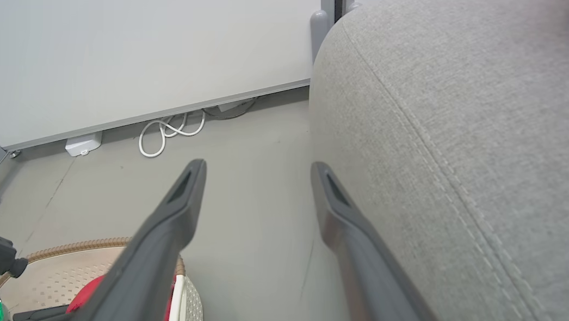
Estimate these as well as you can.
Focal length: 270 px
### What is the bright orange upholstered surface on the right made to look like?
The upholstered surface on the right is grey rather than orange, and it looks like woven fabric with a stitched seam.

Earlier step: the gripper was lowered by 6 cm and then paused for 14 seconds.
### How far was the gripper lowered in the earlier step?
It was lowered by 6 cm.

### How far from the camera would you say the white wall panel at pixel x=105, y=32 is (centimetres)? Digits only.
52.1

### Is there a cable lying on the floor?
Yes, a cable lies in loops on the floor near the white panel.

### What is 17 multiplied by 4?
17 multiplied by 4 is 68.

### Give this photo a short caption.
Gripper above a grey floor

